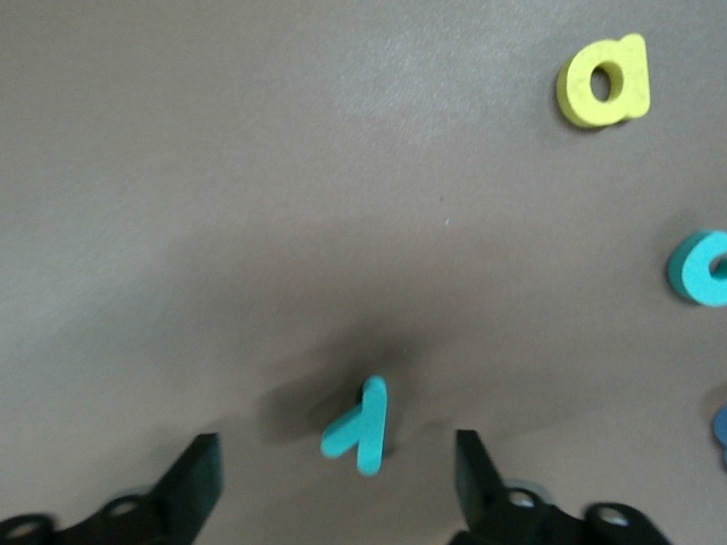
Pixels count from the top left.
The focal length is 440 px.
Lateral offset direction of the yellow letter relative to the TCP: left or right?
=> right
Determine the lateral and vertical displacement of the end effector required to align it with the small teal scrap at (361, 426) in the end effector's frame. Give it in millimeters.
=> right by 8; up by 10
Checking: how far is the yellow letter from my camera right now in millimeters?
=> 134
